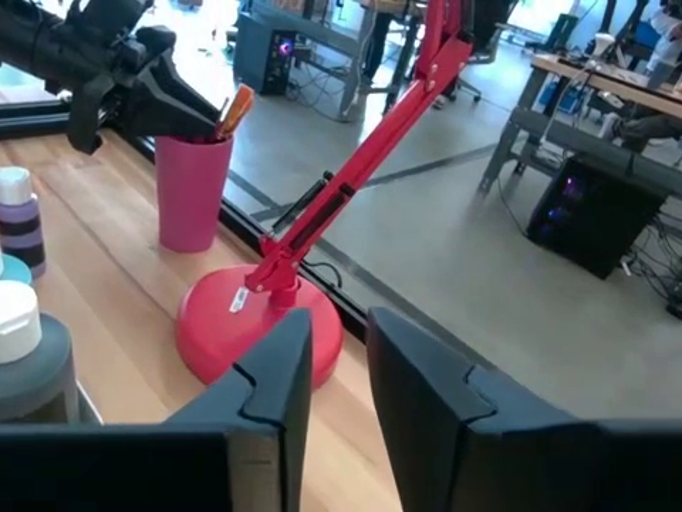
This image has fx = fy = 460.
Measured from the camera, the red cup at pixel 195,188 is 439 millimeters away.
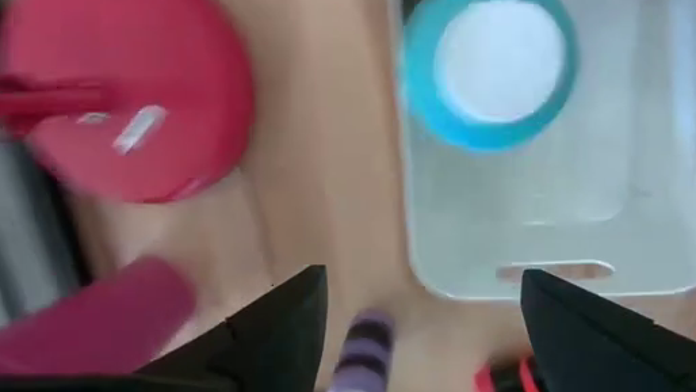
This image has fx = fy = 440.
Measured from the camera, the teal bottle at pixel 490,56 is 103 millimeters away.
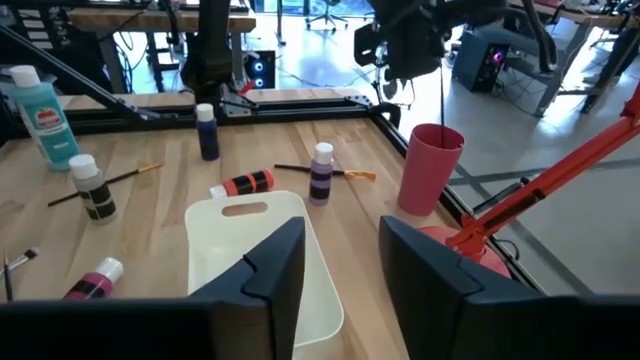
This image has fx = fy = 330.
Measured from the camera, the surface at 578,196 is 2017 millimeters away.
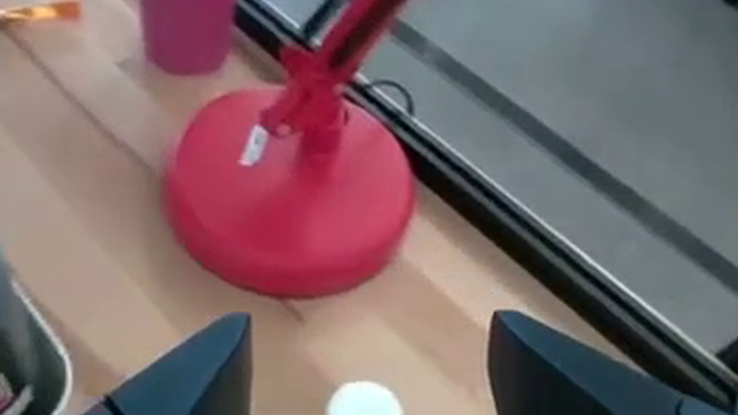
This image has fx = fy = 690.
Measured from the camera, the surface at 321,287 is 367 millimeters away.
